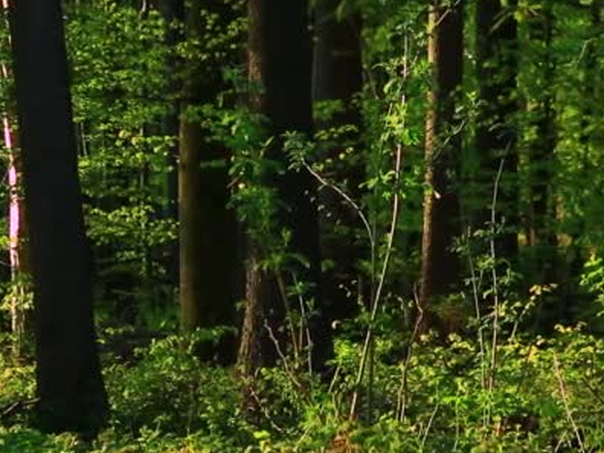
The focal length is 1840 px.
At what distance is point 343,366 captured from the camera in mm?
14582

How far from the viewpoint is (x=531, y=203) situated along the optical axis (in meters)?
33.6

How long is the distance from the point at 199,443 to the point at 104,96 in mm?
14740

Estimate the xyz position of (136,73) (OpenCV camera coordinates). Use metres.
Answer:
(-2.41, -2.22, 26.84)

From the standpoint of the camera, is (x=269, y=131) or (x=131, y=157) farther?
(x=131, y=157)

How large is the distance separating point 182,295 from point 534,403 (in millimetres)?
11711

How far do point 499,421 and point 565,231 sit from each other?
754 inches

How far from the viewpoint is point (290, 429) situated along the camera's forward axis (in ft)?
43.8

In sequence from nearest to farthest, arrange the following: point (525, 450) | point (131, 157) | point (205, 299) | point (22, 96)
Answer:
point (525, 450) < point (22, 96) < point (205, 299) < point (131, 157)

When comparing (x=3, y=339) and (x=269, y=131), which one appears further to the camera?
(x=3, y=339)

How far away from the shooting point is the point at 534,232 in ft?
115

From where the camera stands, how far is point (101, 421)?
15505 mm

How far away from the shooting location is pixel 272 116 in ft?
52.3

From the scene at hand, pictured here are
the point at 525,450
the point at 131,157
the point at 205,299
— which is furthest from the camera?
the point at 131,157

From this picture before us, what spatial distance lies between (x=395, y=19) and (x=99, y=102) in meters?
4.65

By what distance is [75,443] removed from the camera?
1343 cm

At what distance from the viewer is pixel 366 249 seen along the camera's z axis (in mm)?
31249

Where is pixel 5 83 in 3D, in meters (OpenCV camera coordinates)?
(-3.41, -1.65, 21.19)

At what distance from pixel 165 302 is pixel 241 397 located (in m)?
28.2

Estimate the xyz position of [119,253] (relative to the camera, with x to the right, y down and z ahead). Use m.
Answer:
(-3.79, 0.57, 38.38)

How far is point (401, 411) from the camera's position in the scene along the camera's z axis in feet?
40.1

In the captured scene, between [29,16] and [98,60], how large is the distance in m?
9.16

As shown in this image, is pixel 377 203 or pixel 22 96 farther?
pixel 22 96
